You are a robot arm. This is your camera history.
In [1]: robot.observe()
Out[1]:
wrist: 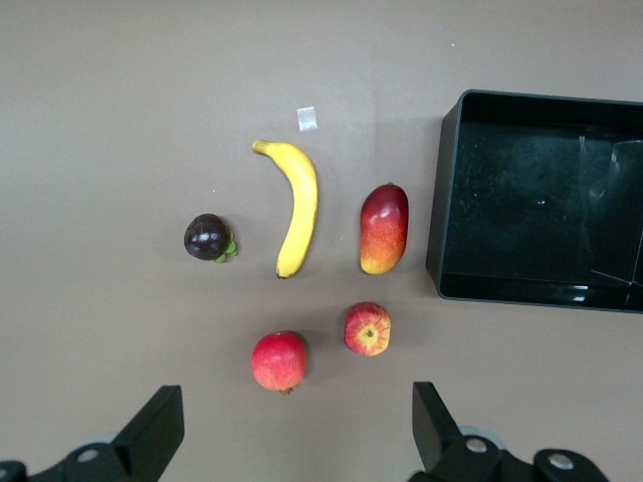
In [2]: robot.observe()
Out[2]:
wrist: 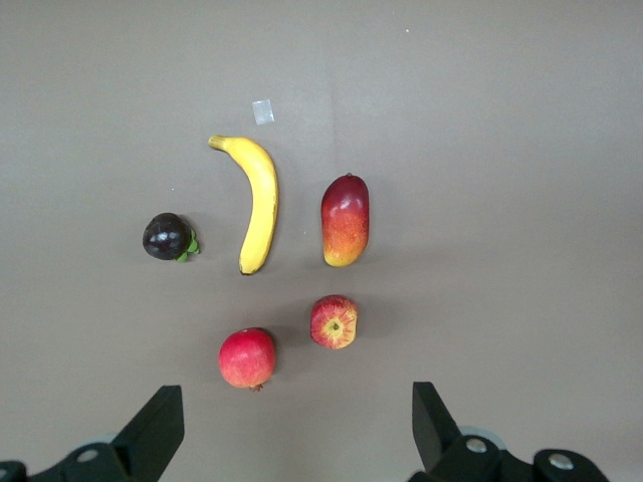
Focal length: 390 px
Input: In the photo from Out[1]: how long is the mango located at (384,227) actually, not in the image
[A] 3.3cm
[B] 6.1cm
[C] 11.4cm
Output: C
